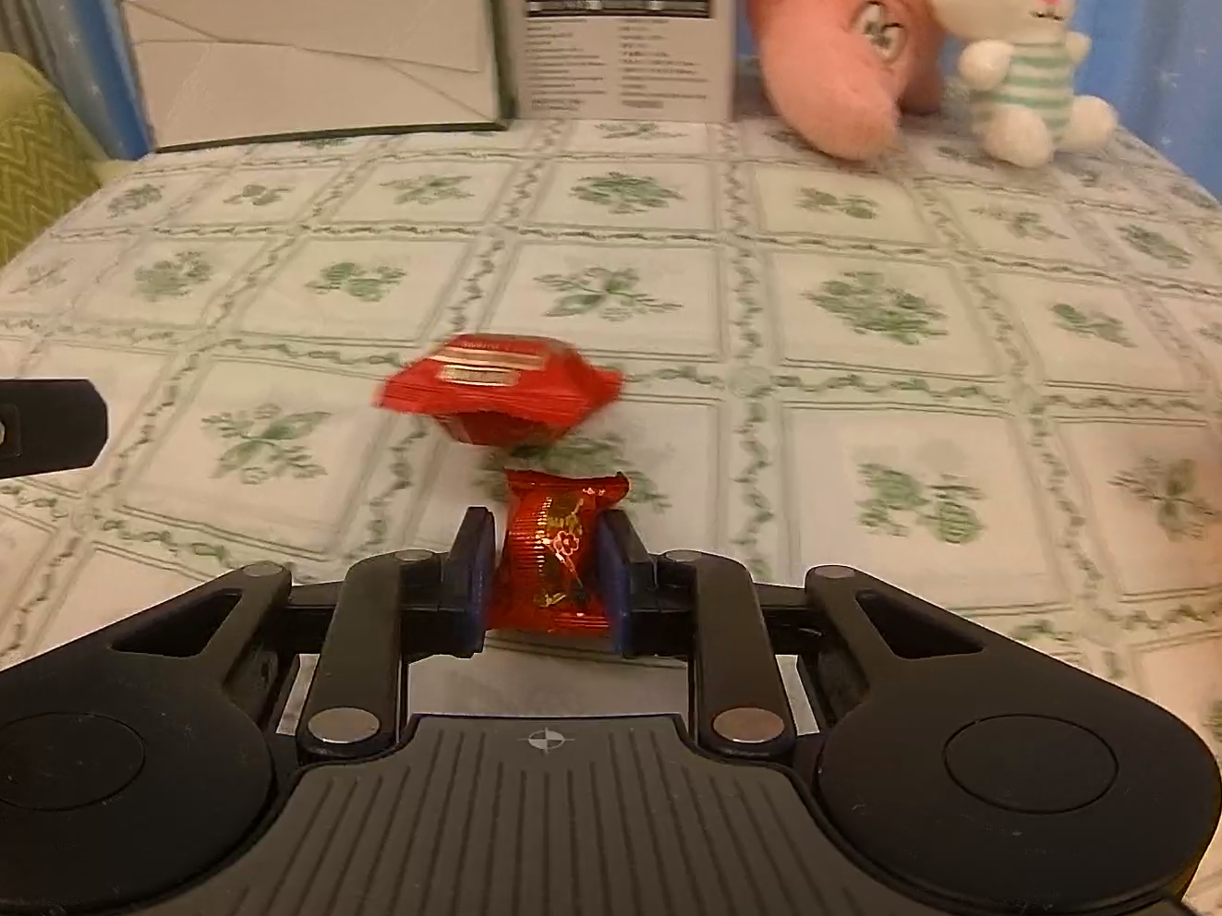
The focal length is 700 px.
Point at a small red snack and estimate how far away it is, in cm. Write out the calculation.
Pixel: (498, 391)
Endpoints: (385, 382), (615, 399)
Apparent size = sqrt((615 - 385)^2 + (399 - 382)^2) = 231 px
True size: about 5.9 cm
Depth = focal length * true size / apparent size = 700 * 5.9 / 231 = 17.9 cm
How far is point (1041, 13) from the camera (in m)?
0.28
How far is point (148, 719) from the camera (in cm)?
5.2
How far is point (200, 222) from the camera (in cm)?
34.1
